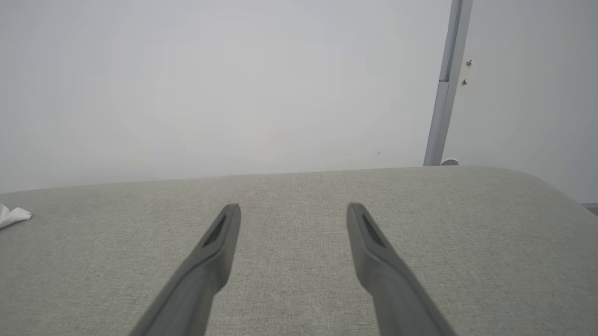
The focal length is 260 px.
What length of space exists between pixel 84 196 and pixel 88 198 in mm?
18

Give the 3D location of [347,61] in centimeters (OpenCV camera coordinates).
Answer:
(9.1, -20.2, 49.8)

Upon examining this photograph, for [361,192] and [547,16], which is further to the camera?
[547,16]

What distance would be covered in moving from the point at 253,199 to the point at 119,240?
6.83 inches

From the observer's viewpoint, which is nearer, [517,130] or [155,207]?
[155,207]

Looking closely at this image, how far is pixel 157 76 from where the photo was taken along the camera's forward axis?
0.500m

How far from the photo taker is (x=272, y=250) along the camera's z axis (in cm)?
27.6

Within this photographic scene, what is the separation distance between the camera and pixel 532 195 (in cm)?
34.9

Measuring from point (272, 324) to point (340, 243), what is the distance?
0.345 ft

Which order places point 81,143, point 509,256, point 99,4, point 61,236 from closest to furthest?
point 509,256 → point 61,236 → point 99,4 → point 81,143

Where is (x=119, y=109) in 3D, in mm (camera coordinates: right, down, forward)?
(-377, -122, 527)

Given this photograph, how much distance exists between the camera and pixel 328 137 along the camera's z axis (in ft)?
1.872

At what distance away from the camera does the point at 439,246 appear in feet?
0.886

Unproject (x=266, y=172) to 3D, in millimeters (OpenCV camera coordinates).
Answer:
(-75, 10, 609)

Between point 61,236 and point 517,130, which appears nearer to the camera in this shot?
point 61,236

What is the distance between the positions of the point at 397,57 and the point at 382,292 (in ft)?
1.680

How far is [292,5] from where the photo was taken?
1.481 ft

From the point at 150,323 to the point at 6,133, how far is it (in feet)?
2.635

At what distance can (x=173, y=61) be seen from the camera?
48.7 cm

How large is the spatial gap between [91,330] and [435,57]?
2.066 ft

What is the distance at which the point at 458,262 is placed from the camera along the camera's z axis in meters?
0.253

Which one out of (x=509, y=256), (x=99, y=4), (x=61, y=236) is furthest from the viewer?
(x=99, y=4)

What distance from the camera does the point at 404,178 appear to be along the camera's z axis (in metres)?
0.390
